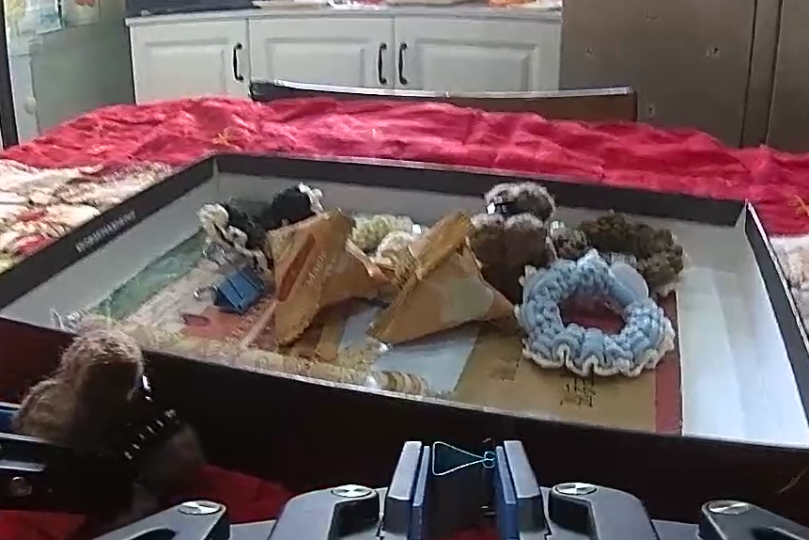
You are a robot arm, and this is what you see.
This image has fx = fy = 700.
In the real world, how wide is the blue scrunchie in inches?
approx. 2.3 inches

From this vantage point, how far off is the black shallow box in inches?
approx. 9.3 inches

